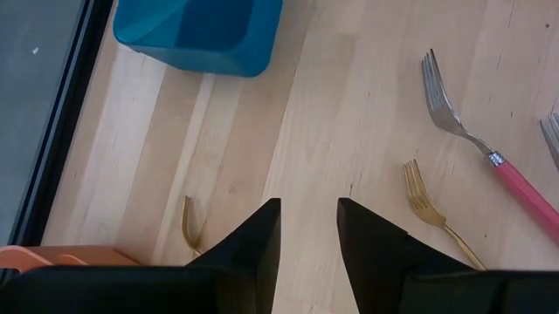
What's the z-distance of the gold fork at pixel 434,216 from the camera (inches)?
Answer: 8.3 inches
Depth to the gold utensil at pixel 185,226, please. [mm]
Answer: 270 millimeters
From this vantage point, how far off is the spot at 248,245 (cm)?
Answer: 6.7 centimeters
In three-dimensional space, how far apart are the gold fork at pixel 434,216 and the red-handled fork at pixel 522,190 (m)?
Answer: 0.059 meters
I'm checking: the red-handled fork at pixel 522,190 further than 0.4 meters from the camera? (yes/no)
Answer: no
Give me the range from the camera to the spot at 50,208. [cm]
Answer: 32.1 centimeters
